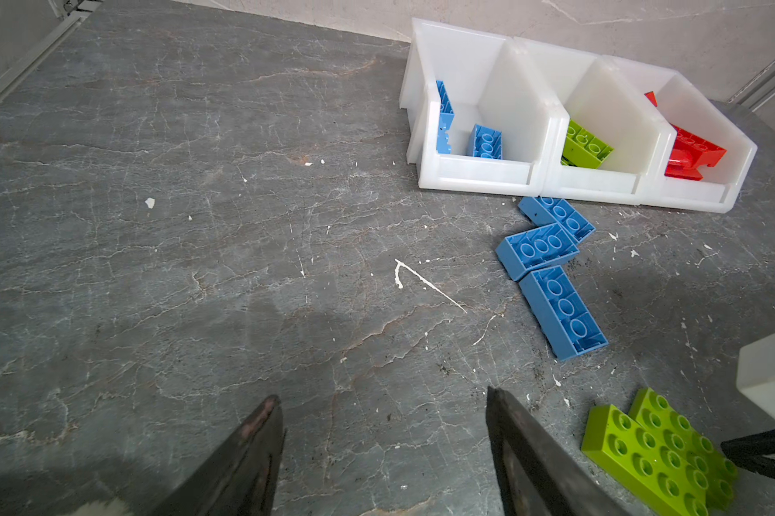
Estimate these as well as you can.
If the camera fired its flash, would the green brick seen at column 586, row 149 catch less of that light than the studs-up lime brick seen at column 652, row 471?
Yes.
Relative to the green brick seen at column 586, row 149, does the gripper go away from or toward it when sliding slightly right in the camera's view?
Toward.
From which side should air be blown at the green brick seen at column 586, row 149 to move it away from the photo's middle, left or right?
Left.
